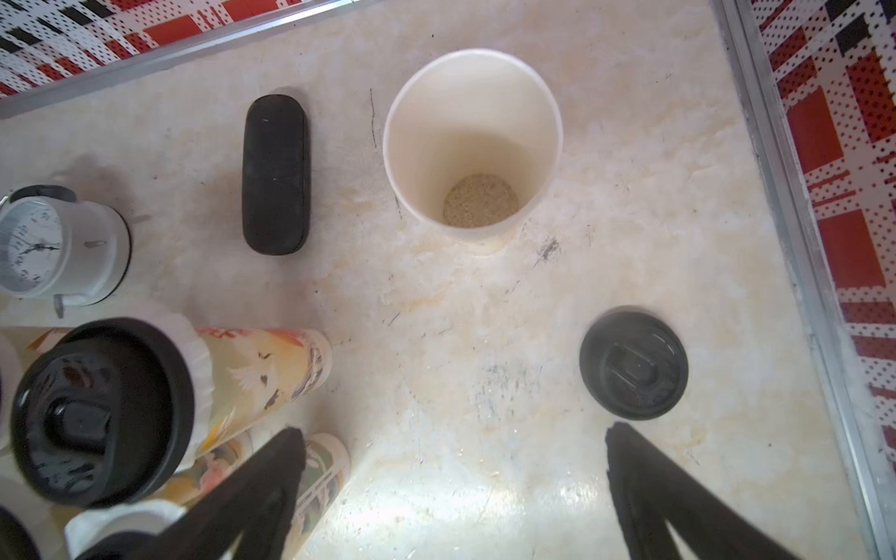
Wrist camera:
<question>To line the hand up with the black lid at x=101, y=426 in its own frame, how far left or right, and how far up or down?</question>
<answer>17.1 cm to the left, 4.1 cm down</answer>
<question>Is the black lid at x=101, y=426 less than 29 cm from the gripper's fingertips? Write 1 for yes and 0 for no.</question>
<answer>1</answer>
